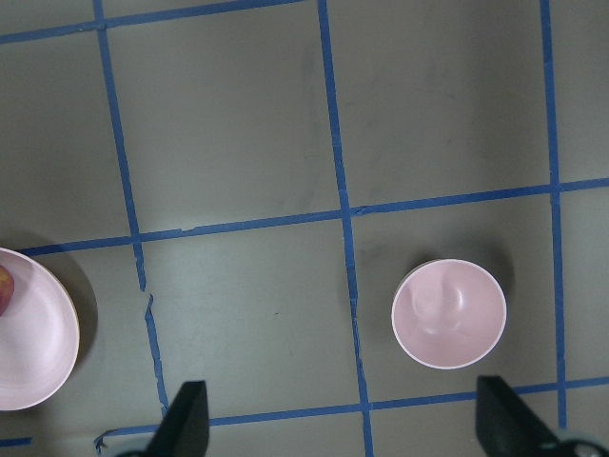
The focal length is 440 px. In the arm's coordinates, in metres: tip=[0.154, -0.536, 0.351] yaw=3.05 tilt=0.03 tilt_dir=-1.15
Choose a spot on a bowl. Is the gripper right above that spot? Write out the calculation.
Bowl: at (449, 309)
Going straight down, the gripper lands at: (324, 255)
Offset right in the picture ≈ 0.146 m
Offset up in the picture ≈ -0.067 m
Picture right, in the arm's axes = (cos(yaw), sin(yaw)) = (cos(3.05), sin(3.05)) = (-0.996, 0.091)
Picture up, in the arm's axes = (-sin(yaw), cos(yaw)) = (-0.091, -0.996)
Move = offset right × picture right + offset up × picture up = 0.146 × (-0.996, 0.091) + (-0.067) × (-0.091, -0.996) = (-0.139, 0.080) m
New position = tip + move = (0.154, -0.536) + (-0.139, 0.080) = (0.015, -0.456) m
Distance to move = √((-0.139)² + 0.080²) = 0.160 m
Lined up (within 0.02 m)? 0.160 ≥ 0.02, so no
